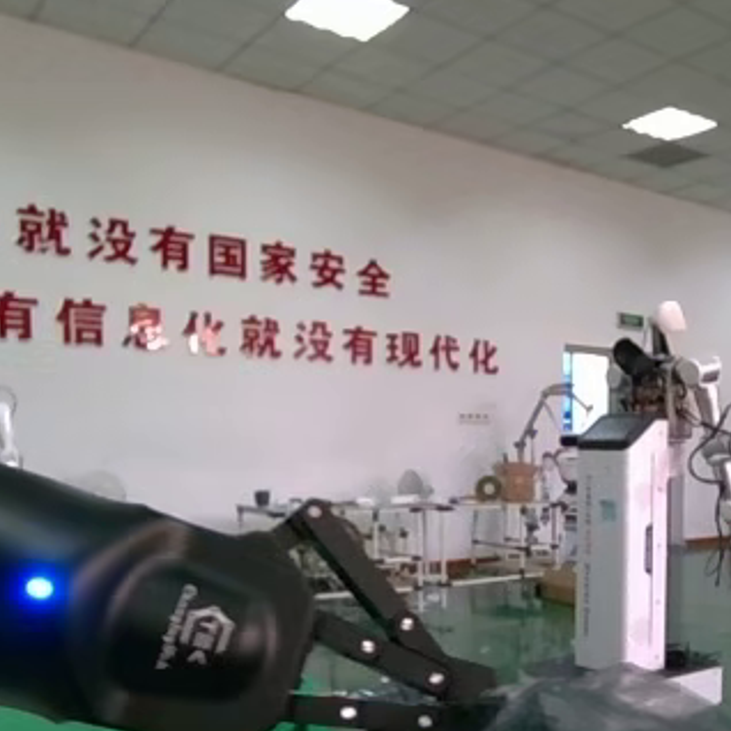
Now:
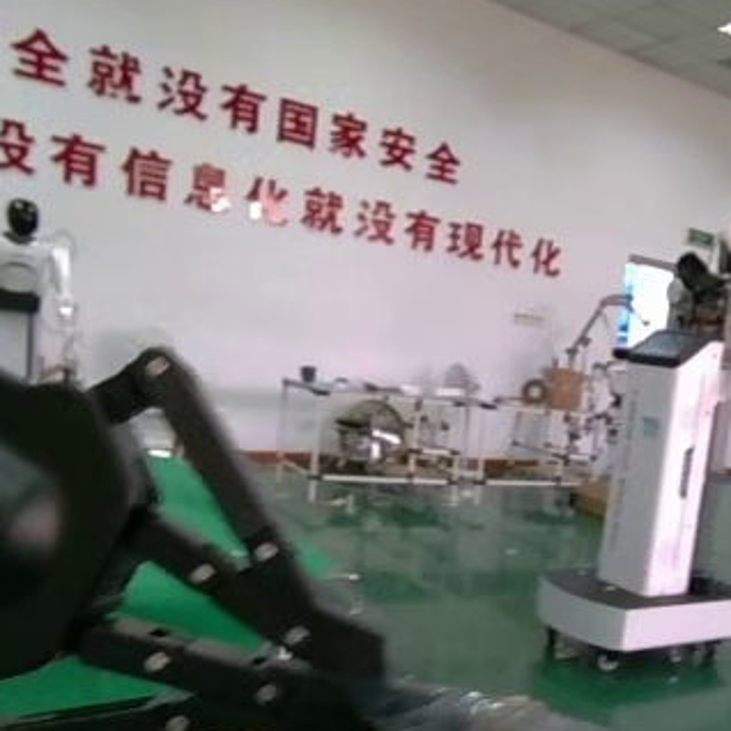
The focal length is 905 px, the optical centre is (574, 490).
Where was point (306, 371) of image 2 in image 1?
[260, 495]
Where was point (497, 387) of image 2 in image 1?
[451, 488]
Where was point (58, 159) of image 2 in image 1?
out of view
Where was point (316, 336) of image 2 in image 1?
[265, 460]
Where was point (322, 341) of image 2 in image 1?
[273, 464]
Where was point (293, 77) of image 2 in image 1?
[218, 213]
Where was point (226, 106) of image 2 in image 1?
[155, 248]
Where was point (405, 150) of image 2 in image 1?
[335, 270]
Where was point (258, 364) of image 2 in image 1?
[210, 494]
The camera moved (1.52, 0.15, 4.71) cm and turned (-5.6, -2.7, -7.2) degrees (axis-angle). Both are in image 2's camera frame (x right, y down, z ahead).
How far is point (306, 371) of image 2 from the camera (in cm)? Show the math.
Same point in image 1: (260, 495)
Lens distortion: small
With the camera's turn undone = (260, 495) rotated by (5.6, 2.7, 7.2) degrees = (313, 371)
Parallax in x = 313 - 306 = 7 px, too small to triangulate
Depth ~ 592.4 cm
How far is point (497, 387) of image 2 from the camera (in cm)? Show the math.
Same point in image 1: (451, 488)
Lens distortion: small
With the camera's turn undone = (451, 488) rotated by (5.6, 2.7, 7.2) degrees = (500, 387)
Parallax in x = 500 - 497 = 3 px, too small to triangulate
Depth ~ 668.2 cm
